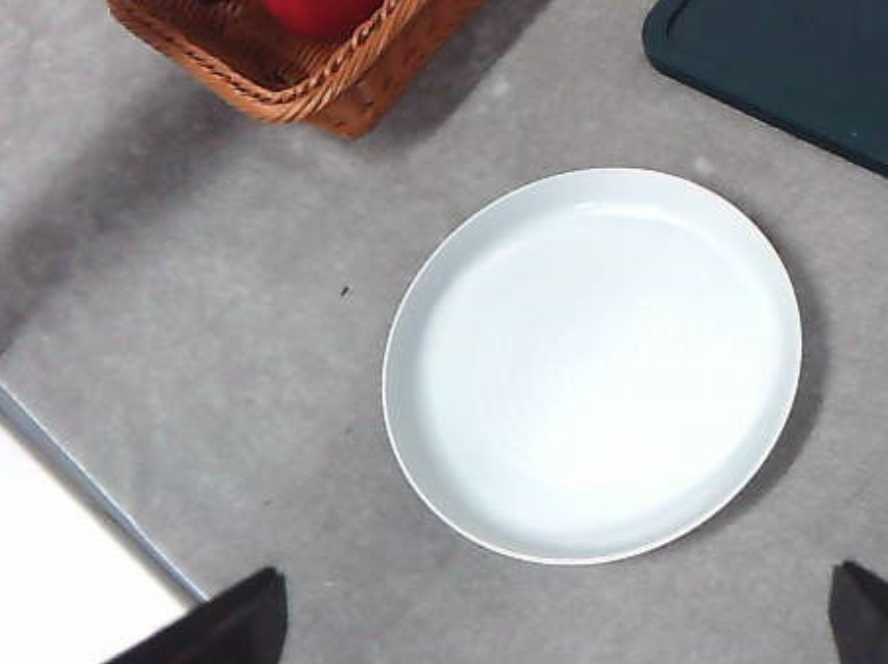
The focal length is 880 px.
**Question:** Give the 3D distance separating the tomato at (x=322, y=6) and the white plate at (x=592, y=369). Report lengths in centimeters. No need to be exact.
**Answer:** 25 cm.

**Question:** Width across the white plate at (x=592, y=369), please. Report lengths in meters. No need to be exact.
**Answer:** 0.19 m.

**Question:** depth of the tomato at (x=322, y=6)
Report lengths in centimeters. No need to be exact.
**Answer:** 47 cm.

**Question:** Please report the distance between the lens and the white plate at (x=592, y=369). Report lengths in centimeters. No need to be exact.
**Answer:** 39 cm.

